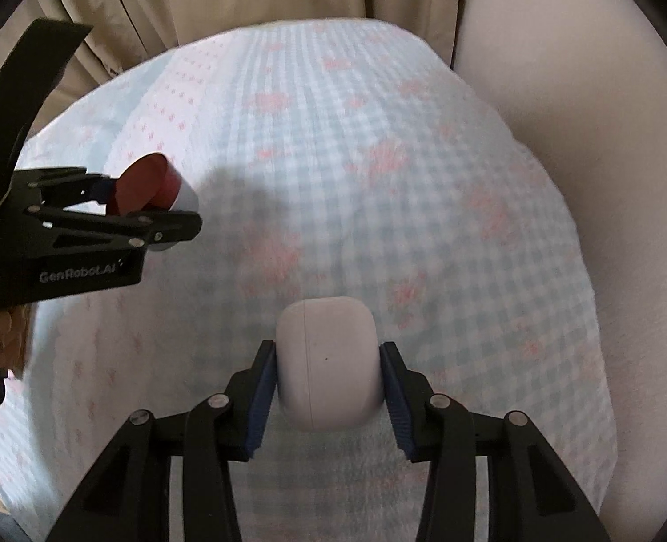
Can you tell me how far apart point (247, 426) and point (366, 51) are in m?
0.44

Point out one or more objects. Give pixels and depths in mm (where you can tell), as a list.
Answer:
- pale wall [593, 109]
- white rounded earbud case [328, 366]: 99 mm

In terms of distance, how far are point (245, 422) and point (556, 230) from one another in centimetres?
25.7

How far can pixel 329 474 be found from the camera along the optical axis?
0.11 metres

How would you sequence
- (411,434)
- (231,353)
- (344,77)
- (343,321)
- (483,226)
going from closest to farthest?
(411,434)
(343,321)
(231,353)
(483,226)
(344,77)

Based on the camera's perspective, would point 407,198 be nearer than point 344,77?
Yes

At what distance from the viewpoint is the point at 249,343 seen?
5.74 inches

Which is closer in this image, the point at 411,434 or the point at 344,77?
the point at 411,434

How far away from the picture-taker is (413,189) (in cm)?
18.8

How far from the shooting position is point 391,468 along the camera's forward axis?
0.376ft

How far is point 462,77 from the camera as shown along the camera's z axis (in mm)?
477

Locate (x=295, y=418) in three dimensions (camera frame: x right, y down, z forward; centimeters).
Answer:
(-1.5, 5.8, 9.5)

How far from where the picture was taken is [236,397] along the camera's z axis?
0.08 m

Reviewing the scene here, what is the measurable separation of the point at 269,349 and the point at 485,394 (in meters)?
0.12

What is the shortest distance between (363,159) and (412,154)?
0.139ft

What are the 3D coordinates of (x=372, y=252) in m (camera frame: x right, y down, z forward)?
(0.024, -0.011, 0.167)

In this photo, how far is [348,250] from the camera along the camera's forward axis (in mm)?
169

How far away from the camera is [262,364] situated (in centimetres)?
9.2
